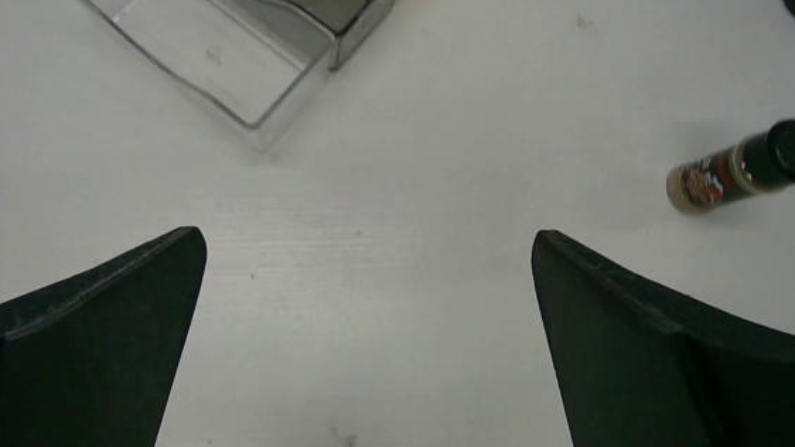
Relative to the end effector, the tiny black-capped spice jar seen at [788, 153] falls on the right.
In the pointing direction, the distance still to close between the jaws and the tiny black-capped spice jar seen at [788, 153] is 131 mm.
